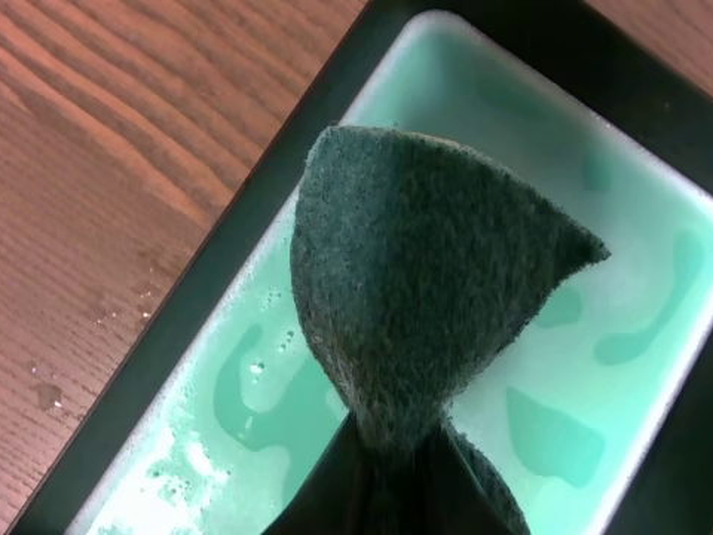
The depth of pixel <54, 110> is 0.180 m.
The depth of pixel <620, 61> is 0.164 m.
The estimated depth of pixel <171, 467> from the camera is 0.175 m.
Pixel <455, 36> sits 0.186 m from the camera.
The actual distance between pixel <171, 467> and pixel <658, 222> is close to 0.211 m.
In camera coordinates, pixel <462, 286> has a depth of 0.083 m.
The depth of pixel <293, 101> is 0.186 m.
